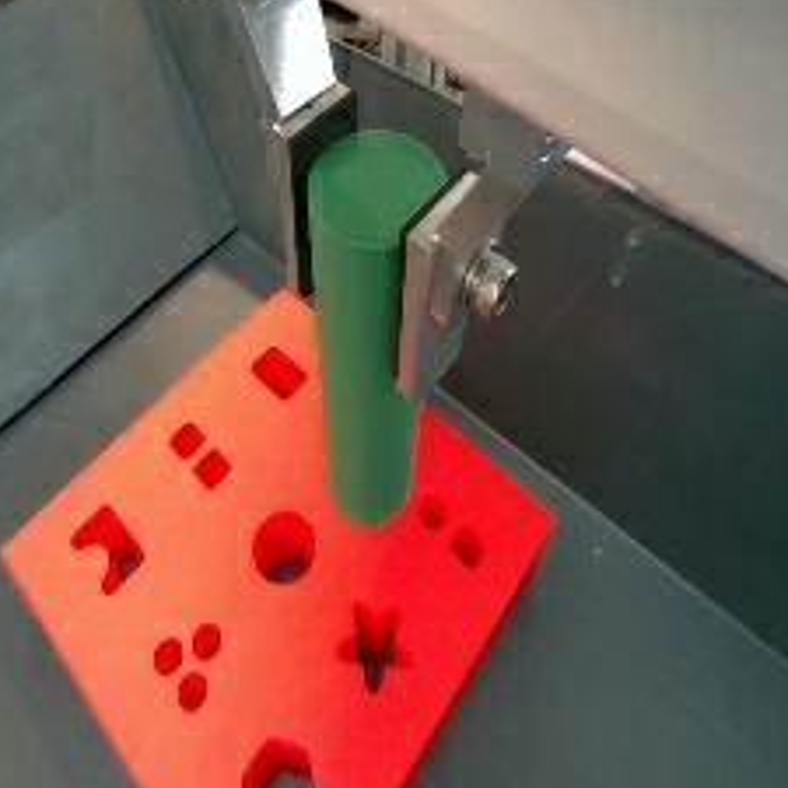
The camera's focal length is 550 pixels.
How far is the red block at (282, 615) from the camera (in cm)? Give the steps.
True size ≈ 22.9 cm
Opposite edges: (99, 456), (426, 741)
Size in pixels = sqrt((426 - 99)^2 + (741 - 456)^2) = 434 px
Distance from the camera = focal length * true size / size in pixels = 550 * 22.9 / 434 = 29.0 cm
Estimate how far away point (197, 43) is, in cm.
46.4
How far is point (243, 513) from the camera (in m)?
0.32
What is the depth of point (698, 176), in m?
0.06
